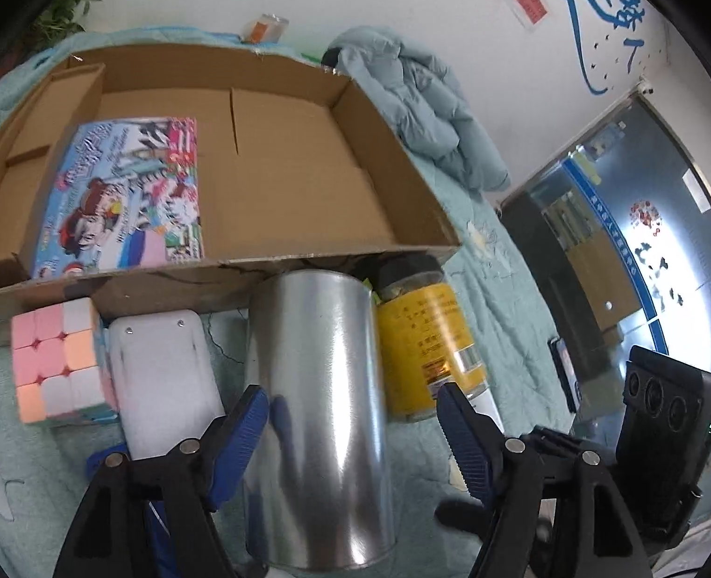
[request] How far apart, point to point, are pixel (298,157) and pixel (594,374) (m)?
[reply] The distance from pixel (298,157) to pixel (594,374) is 3.006 metres.
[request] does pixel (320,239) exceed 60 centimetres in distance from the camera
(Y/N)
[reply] N
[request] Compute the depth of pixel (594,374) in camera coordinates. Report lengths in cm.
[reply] The range from the camera to pixel (594,374) is 195.0 centimetres.
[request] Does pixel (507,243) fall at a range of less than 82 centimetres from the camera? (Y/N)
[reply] Y
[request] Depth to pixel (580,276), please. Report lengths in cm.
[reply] In camera coordinates, pixel (580,276) has a depth of 207.2 centimetres.
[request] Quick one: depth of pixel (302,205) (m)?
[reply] Looking through the camera, pixel (302,205) is about 0.315 metres away.
